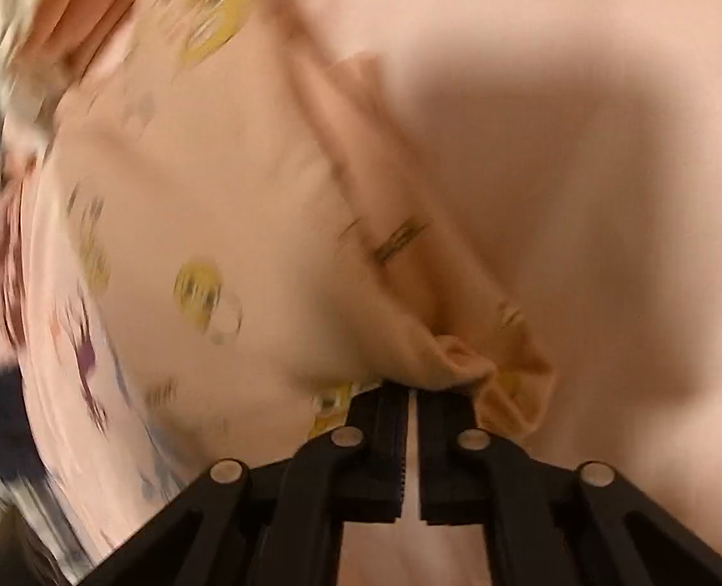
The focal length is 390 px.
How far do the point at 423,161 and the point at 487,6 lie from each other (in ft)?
0.226

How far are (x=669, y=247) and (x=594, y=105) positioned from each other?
5.8cm

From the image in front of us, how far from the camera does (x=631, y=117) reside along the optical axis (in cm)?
10.3

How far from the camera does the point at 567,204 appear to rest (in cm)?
12.1

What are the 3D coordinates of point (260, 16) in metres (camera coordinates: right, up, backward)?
(-0.049, 0.119, -0.138)

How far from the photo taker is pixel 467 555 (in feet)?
0.533

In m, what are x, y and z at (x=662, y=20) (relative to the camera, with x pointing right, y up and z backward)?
(0.107, 0.100, -0.085)

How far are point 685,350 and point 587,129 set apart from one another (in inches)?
3.62

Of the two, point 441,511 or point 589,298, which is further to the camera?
point 589,298

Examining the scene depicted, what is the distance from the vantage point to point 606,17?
0.096 meters

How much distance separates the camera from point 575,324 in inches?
5.01

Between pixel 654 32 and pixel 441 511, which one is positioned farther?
pixel 654 32

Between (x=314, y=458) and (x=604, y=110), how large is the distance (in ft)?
0.454

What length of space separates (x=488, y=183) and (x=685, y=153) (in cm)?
7.6

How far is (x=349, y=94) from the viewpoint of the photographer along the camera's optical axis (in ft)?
0.454

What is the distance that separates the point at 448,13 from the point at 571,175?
0.264 ft

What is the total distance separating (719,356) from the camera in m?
0.104

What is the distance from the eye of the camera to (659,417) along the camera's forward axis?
0.386ft

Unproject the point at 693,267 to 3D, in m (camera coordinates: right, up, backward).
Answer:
(0.118, 0.007, -0.104)

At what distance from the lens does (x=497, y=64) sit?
0.120 m
